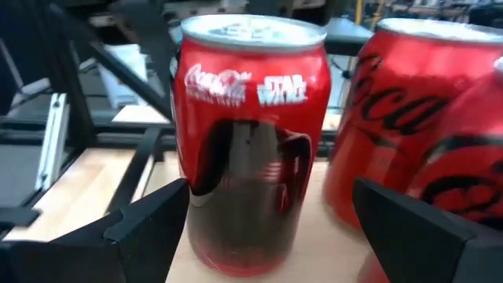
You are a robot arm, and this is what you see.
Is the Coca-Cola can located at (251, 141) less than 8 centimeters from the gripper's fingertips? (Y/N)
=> Y
